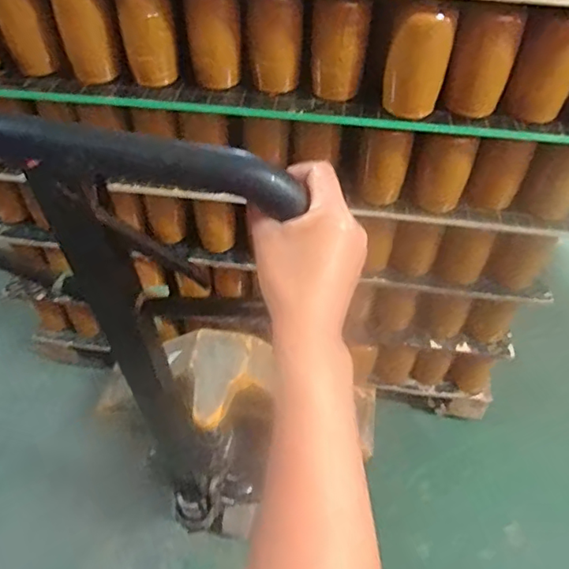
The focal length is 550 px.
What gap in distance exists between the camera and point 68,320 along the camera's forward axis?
151.0 centimetres

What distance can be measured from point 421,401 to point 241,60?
1.01 m

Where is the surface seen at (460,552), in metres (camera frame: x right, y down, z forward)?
(0.395, 0.588, 1.361)

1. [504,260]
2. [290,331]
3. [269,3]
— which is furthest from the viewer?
[504,260]

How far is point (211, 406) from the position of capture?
1056 millimetres

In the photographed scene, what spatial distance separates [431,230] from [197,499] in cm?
65.3

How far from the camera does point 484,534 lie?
1.38 m

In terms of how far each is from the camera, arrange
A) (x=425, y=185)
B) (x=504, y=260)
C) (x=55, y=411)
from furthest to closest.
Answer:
(x=55, y=411) > (x=504, y=260) > (x=425, y=185)

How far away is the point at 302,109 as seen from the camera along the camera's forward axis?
815mm

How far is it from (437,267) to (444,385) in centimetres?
43.4

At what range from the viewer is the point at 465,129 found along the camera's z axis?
78.4 cm

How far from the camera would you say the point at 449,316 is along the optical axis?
48.34 inches

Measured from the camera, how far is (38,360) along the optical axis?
5.136ft

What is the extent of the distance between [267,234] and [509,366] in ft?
4.69

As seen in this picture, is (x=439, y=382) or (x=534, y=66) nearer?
(x=534, y=66)

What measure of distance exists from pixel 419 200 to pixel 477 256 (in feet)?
0.63

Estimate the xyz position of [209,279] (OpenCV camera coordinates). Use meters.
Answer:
(-0.160, -0.014, 1.176)

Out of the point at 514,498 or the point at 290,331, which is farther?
the point at 514,498

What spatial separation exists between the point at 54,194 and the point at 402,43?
1.737 ft

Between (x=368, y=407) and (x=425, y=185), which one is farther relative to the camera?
(x=368, y=407)

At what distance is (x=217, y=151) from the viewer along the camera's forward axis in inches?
13.66

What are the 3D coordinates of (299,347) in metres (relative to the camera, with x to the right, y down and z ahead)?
(0.009, 0.038, 0.360)

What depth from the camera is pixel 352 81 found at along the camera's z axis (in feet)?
2.60
